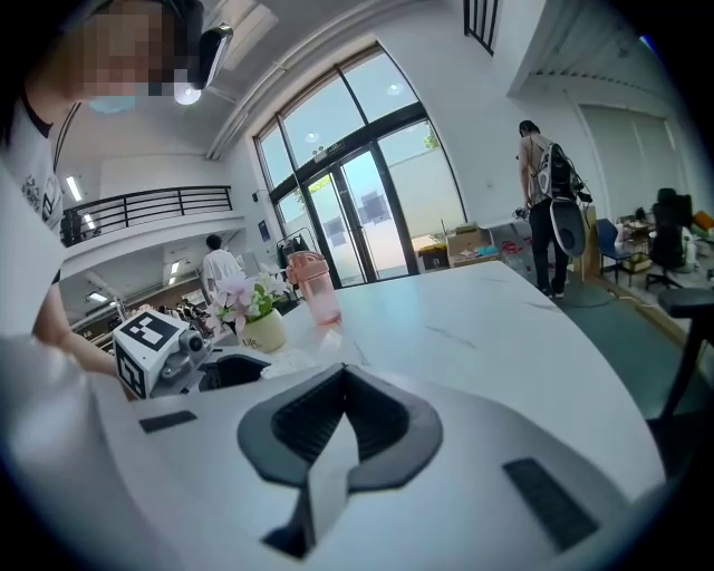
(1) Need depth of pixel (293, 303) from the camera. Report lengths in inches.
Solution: 153.3
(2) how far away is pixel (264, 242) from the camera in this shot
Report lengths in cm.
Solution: 372.0
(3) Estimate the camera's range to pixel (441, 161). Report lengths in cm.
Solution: 192.9
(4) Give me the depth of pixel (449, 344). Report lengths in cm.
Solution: 20.7
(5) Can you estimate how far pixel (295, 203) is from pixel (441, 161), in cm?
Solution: 283.9
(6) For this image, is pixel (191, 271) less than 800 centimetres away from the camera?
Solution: yep
